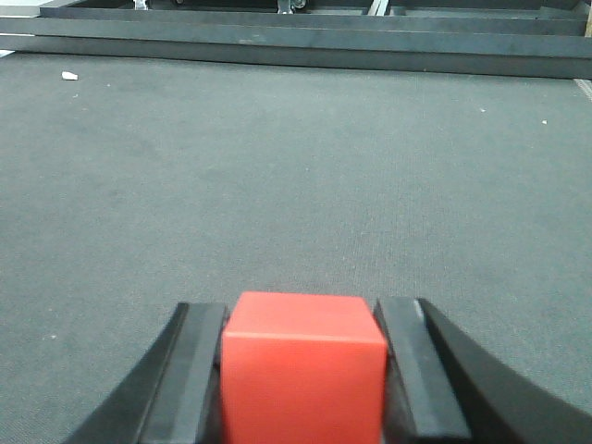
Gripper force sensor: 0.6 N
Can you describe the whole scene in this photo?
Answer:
A red-orange block sits between two dark gripper fingers at the bottom of the view. Beyond it is a mostly empty dark grey surface with a few small pale bits on it. Dark horizontal bars run along the far edge.
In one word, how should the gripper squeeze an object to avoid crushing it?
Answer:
Gently
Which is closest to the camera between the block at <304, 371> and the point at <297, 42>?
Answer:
the block
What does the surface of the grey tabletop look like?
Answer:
It is a mostly plain, matte dark grey with faint fine speckles and a few pale bits on it.
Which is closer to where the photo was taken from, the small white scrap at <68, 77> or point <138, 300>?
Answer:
point <138, 300>
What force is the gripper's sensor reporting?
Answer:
0.6 N
